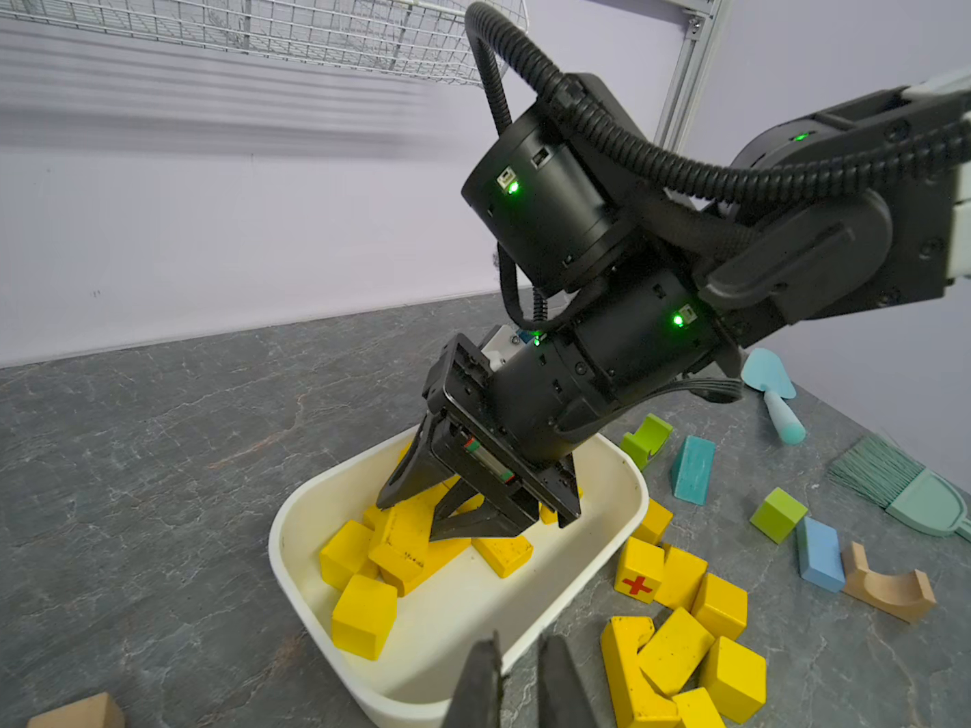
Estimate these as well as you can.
Prompt: If the blue block at (819, 554) swapped spots with whatever lies at the centre of the frame, would the blue block at (819, 554) head left or right?
Response: Left

Prompt: Suppose a robot must pull the green block at (777, 515), not push it, so it ends up further off-centre in the image. Which side of the green block at (777, 515) should the gripper hold, left or right?
Response: Right

Prompt: Would telling the robot to swing its gripper rightward in the camera frame send it toward it or away from it, with respect to the blue block at (819, 554)?
Response: Toward it

